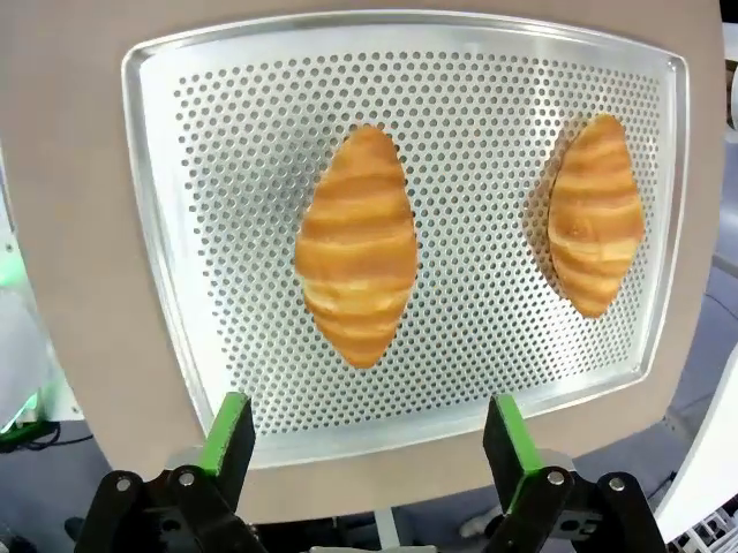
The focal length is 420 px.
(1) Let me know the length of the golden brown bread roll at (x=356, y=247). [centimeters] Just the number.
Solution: 11
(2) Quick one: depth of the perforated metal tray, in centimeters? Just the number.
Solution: 22
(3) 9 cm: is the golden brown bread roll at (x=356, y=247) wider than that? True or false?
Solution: false
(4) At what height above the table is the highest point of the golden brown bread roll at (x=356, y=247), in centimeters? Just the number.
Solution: 5
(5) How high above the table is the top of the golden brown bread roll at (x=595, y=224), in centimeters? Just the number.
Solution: 5
